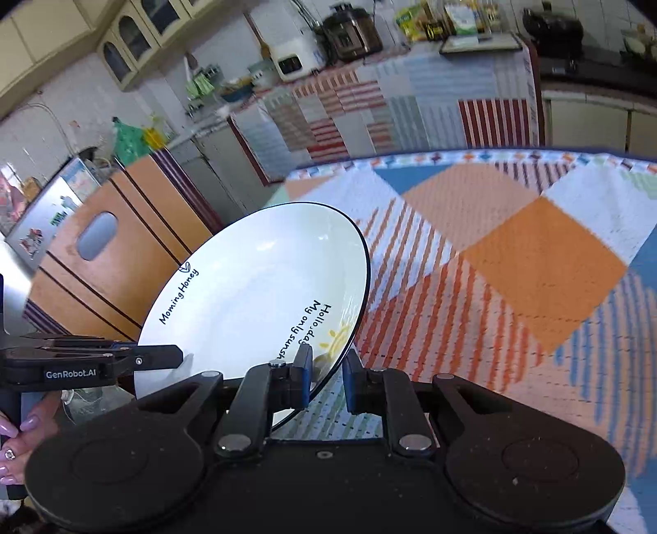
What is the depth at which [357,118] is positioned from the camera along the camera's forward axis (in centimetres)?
106.8

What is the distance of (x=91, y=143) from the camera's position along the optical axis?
1.486 m

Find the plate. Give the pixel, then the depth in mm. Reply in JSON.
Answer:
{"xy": [255, 300], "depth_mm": 213}

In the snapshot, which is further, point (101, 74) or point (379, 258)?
point (101, 74)

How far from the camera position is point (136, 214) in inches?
18.63

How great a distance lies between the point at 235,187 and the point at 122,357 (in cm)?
174.2

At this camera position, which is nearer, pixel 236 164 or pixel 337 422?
pixel 337 422

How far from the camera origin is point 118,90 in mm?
1520

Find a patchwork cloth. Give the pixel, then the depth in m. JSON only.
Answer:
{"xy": [513, 255], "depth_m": 0.230}

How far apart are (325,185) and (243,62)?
1582mm

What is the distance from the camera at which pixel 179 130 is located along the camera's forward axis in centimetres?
194.0

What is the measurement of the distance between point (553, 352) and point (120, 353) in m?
0.294

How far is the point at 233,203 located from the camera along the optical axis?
1.867 m

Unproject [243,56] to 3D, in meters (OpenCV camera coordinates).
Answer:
(-0.468, -1.328, 1.361)

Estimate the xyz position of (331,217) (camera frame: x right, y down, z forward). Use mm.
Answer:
(4, -44, 194)

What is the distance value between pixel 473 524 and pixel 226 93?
6.217 feet

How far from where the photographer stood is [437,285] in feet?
0.815

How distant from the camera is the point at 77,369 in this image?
0.419 ft

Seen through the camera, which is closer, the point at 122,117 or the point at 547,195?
the point at 547,195
